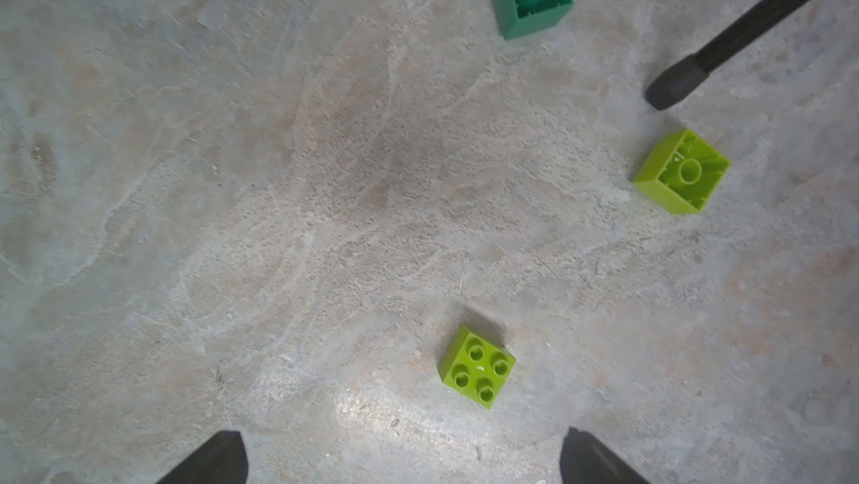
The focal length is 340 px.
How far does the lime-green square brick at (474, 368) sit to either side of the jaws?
right by 3.8 cm

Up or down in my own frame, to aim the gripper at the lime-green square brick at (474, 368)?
down

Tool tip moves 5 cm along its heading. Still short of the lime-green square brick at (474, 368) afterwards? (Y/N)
Y

